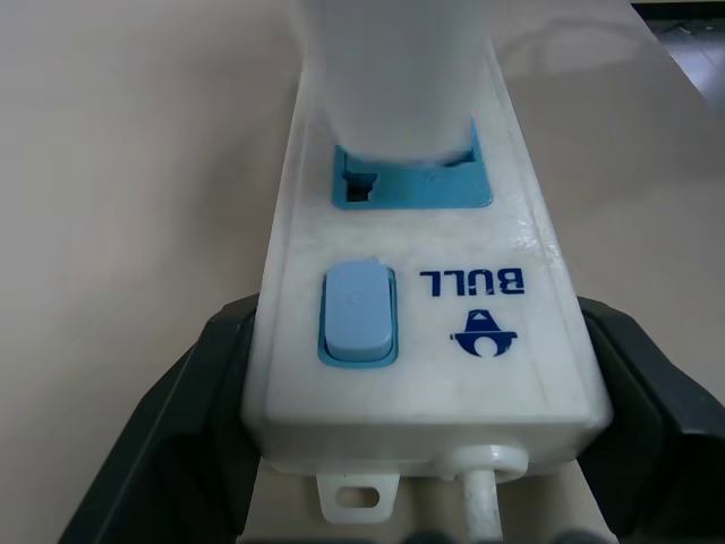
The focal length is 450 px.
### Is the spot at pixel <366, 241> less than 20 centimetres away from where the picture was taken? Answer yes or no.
yes

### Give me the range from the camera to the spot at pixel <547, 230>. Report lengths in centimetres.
8.8 centimetres

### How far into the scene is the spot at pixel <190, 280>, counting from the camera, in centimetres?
12.0 centimetres

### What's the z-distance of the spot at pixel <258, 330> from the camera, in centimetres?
7.6 centimetres

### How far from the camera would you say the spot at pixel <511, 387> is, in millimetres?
69 millimetres

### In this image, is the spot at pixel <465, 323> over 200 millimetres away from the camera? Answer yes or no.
no

